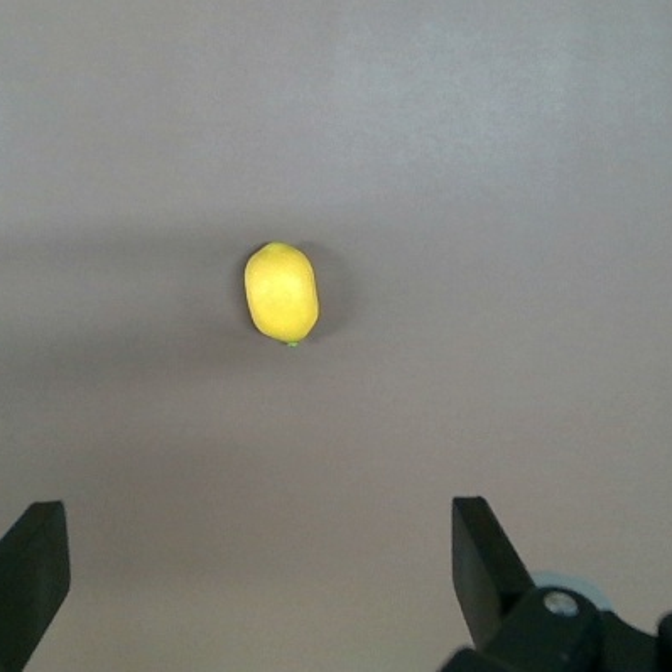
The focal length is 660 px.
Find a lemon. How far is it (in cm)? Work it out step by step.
Pixel: (279, 276)
Edge pixels: (274, 242), (288, 344)
Apparent span = √((288 − 274)² + (344 − 242)²) = 103 px
Real span ≈ 8.6 cm
Distance = focal length × real span / apparent span = 660 × 8.6 / 103 = 55.1 cm
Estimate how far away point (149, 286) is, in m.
0.590
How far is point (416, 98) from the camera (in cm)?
55.1
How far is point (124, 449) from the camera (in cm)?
61.7
